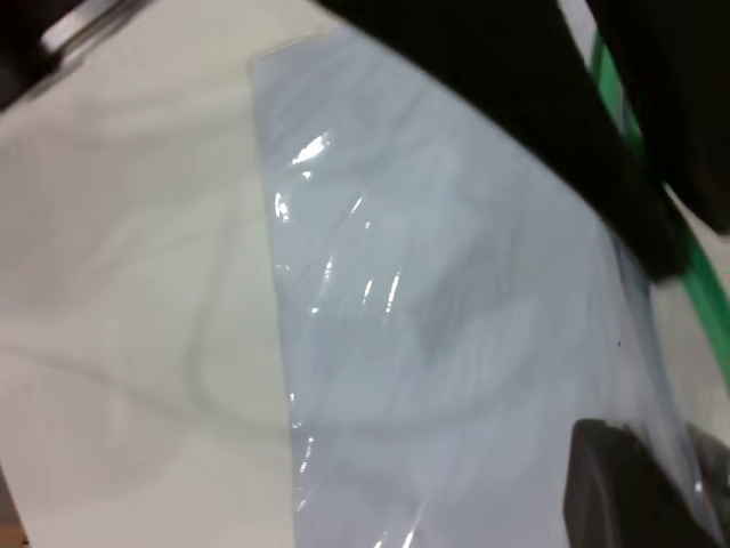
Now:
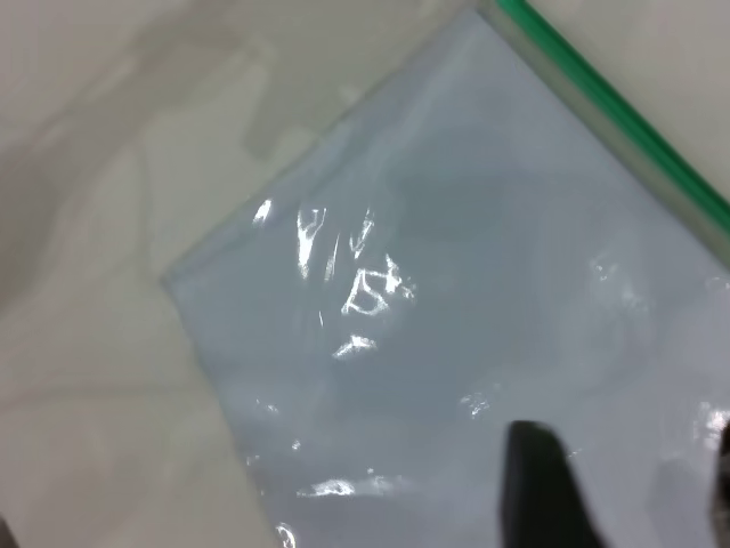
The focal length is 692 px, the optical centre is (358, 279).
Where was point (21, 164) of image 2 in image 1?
[65, 51]
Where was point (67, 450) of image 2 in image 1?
[75, 384]
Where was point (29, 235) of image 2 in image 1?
[63, 133]
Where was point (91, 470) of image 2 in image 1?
[100, 413]
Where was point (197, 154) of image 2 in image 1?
[279, 82]
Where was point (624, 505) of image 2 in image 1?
out of view
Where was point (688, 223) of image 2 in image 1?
out of view
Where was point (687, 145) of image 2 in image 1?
out of view
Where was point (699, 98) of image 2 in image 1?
out of view
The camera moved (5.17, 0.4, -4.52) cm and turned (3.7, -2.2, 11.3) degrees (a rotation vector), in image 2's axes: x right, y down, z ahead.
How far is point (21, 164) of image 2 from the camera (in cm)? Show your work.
Match in image 1: (65, 51)
Lens distortion: small
Without the rotation = (65, 51) rotated by (-3.7, 2.2, -11.3) degrees = (67, 159)
Shift in x = 67 - 21 = 46 px
Pixels from centre = 67 - 358 = -291 px
Depth = (focal length * move right - pixels from centre * move ahead) / shift = (692 * 5.17 - (-291) * (-4.52)) / 46 = (3577.64 - 1315.32) / 46 = 2262.32 / 46 = 49.2 cm
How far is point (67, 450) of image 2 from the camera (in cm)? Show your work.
Match in image 1: (75, 384)
Lens distortion: small
Without the rotation = (75, 384) rotated by (-3.7, 2.2, -11.3) degrees = (132, 479)
Shift in x = 132 - 67 = 65 px
Pixels from centre = 132 - 358 = -226 px
Depth = (focal length * move right - pixels from centre * move ahead) / shift = (692 * 5.17 - (-226) * (-4.52)) / 65 = (3577.64 - 1021.52) / 65 = 2556.12 / 65 = 39.3 cm
